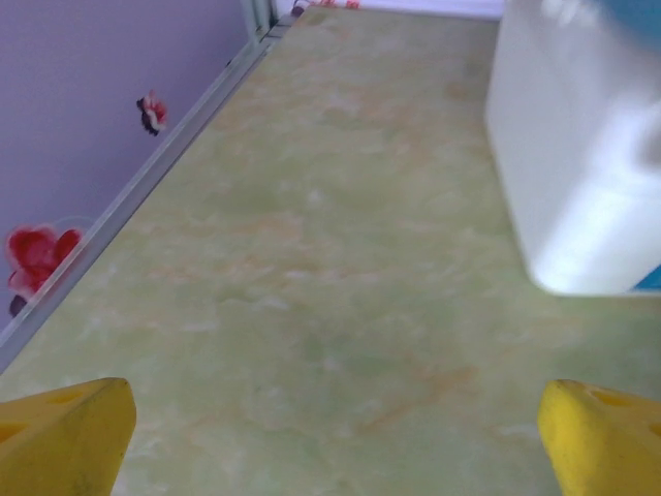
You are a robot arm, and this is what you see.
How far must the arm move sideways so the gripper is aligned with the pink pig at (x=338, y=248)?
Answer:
Pink pig not found
